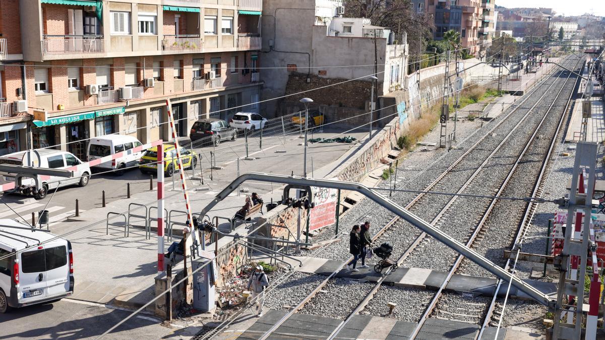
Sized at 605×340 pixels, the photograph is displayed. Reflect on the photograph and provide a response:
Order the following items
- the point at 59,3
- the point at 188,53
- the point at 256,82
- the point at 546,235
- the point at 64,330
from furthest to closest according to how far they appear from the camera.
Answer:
the point at 256,82, the point at 188,53, the point at 59,3, the point at 546,235, the point at 64,330

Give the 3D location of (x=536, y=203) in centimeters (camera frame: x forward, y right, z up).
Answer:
(2589, 889, -126)

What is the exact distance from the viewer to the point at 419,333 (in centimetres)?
1403

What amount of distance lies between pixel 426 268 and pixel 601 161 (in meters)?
19.2

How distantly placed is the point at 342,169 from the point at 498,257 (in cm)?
959

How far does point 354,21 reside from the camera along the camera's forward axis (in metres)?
46.5

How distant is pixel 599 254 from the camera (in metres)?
17.1

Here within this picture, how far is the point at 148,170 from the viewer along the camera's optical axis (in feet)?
93.4

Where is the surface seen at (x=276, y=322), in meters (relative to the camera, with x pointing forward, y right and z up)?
(14.57, -0.55, -3.26)

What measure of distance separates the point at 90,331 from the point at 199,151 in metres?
20.9

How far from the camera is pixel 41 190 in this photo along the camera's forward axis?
2347 cm

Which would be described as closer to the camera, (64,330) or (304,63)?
(64,330)

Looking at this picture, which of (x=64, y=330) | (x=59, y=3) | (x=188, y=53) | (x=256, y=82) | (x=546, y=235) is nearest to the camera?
(x=64, y=330)

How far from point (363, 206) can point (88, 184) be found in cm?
1087

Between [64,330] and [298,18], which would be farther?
[298,18]

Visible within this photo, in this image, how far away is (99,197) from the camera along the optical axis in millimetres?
24922

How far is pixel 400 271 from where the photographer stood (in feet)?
58.3

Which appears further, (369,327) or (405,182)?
(405,182)

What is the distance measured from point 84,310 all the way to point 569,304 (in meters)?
9.83

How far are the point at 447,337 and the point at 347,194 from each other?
45.1 ft

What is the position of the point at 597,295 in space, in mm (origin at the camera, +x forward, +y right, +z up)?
(8930, 3860, -1651)

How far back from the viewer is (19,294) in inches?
554

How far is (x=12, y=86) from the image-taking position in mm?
27688
